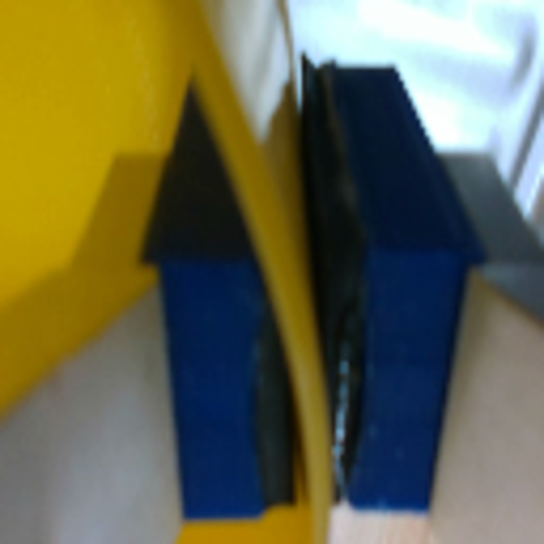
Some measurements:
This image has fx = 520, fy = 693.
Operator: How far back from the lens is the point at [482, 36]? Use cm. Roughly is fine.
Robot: Approximately 23 centimeters.
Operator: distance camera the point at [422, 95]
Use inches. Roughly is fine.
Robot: Approximately 9 inches.
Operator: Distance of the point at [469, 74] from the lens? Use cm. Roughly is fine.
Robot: Approximately 24 centimeters.
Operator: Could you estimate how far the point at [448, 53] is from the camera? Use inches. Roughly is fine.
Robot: Approximately 9 inches.
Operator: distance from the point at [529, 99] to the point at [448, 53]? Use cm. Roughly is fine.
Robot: Approximately 4 centimeters.
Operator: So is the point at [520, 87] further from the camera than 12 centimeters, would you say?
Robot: Yes.
